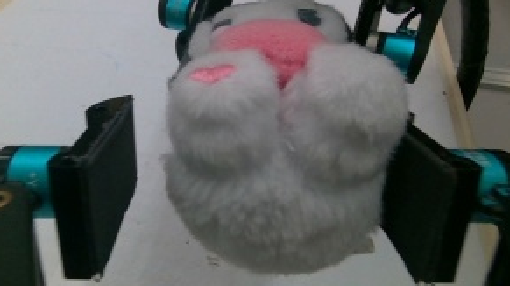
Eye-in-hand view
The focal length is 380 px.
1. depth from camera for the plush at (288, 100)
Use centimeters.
Approximately 7.3 centimeters
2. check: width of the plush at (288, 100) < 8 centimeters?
Yep
